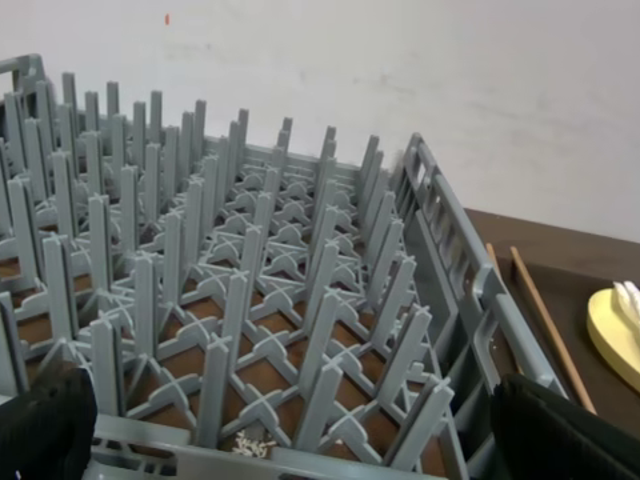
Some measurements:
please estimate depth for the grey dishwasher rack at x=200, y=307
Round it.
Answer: 0.34m
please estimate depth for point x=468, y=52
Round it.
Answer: 0.54m
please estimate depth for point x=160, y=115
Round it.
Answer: 0.54m
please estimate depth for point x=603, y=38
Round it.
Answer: 0.53m
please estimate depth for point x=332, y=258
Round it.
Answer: 0.29m
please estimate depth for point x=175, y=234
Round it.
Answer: 0.29m
